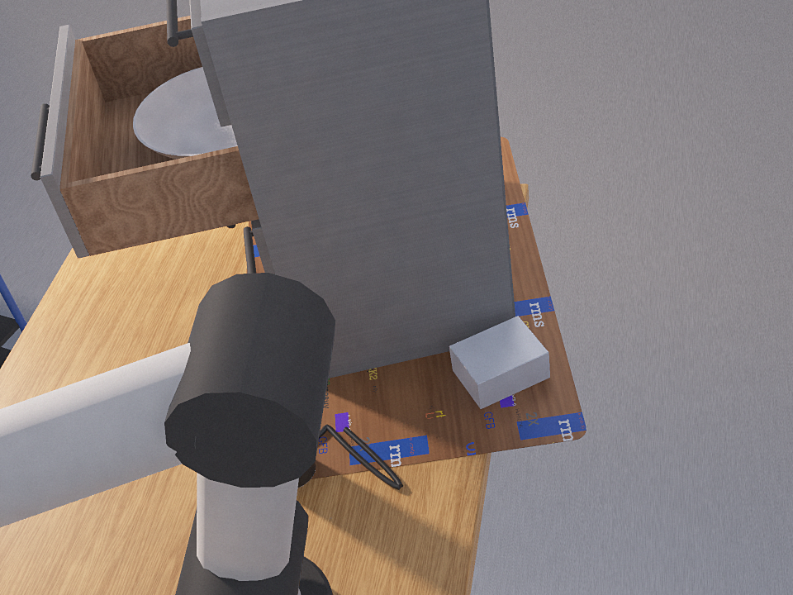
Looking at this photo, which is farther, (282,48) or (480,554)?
(480,554)

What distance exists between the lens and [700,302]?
243.5 centimetres

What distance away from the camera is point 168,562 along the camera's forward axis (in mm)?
1091

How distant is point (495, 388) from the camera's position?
1168mm

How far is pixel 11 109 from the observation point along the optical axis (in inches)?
137.89

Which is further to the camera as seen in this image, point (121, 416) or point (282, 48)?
point (282, 48)

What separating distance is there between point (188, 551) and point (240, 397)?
0.303 m

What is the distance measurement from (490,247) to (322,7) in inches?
13.57

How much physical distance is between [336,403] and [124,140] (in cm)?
39.4

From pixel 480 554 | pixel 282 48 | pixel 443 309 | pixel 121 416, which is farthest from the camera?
pixel 480 554

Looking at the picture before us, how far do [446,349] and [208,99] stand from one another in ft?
1.340

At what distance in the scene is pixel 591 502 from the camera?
6.843 feet

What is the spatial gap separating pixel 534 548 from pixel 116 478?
1414 millimetres

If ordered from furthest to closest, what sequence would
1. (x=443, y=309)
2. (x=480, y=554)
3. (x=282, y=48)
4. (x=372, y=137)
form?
1. (x=480, y=554)
2. (x=443, y=309)
3. (x=372, y=137)
4. (x=282, y=48)

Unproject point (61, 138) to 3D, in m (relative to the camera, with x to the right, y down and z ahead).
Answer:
(-0.343, -0.163, 1.075)

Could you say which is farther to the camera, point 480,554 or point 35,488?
point 480,554

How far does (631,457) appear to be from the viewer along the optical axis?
2.150 m

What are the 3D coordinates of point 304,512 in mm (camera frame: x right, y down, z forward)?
(-85, 199, 973)

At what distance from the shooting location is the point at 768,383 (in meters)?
2.239

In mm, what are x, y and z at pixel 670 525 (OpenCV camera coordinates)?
(527, 438, 2024)

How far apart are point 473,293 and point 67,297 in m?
0.578

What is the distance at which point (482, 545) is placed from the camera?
80.67 inches

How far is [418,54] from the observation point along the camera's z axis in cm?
97.8
